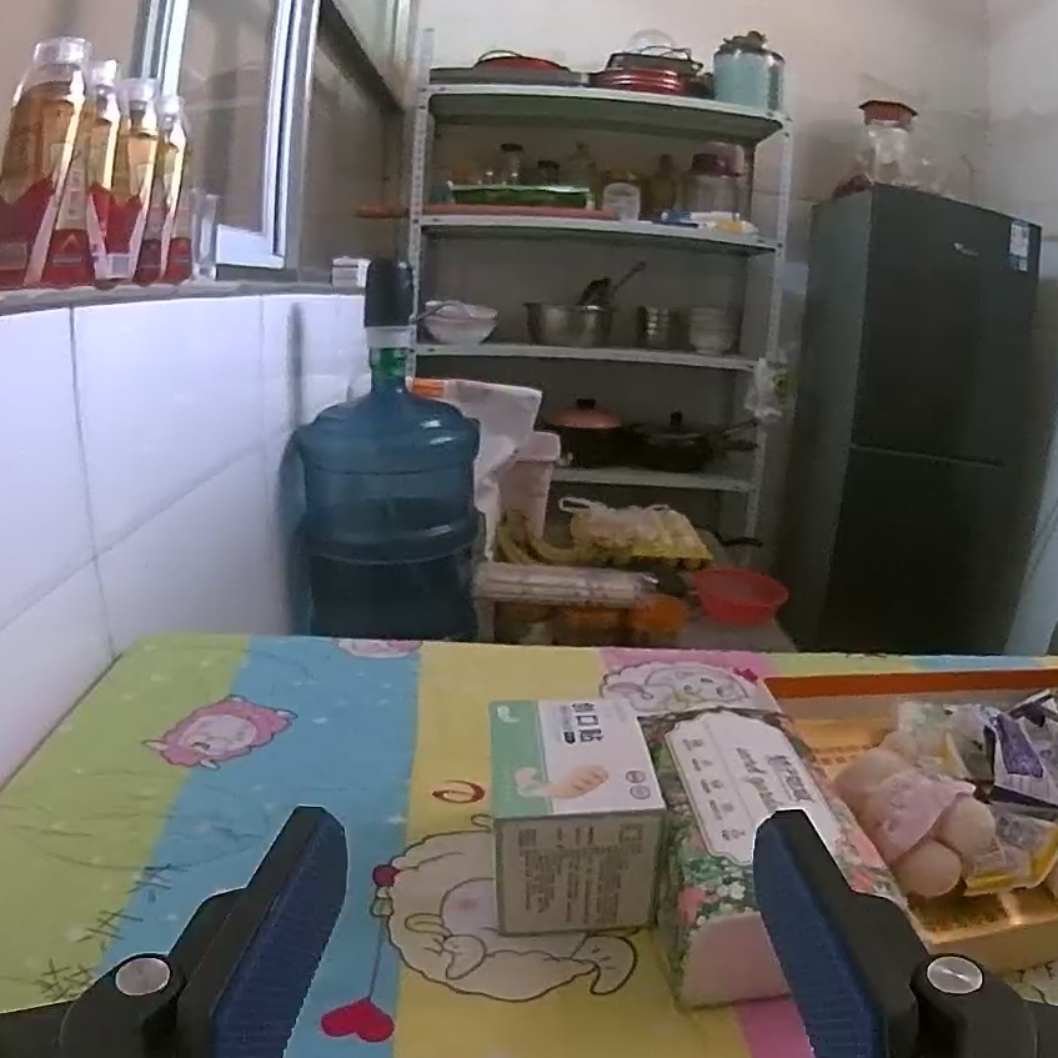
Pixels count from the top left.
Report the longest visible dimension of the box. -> approximately 102 millimeters
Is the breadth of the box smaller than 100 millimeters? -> yes
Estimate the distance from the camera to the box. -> approximately 284 millimeters
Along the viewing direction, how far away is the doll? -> approximately 314 millimeters
